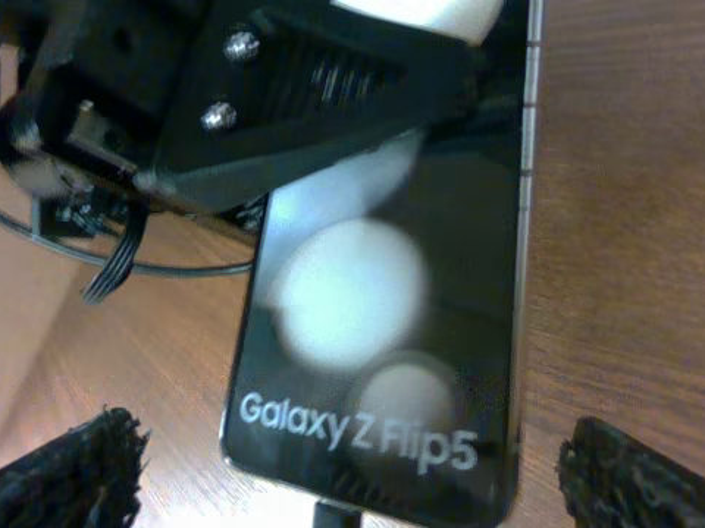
(1) How much reach is still needed along the approach axis to get level with the phone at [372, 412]?
Solution: 0.6 cm.
(2) In the wrist view, how should the gripper be shifted to sit in line with the phone?
Solution: Right 0.3 cm, then up 0.1 cm.
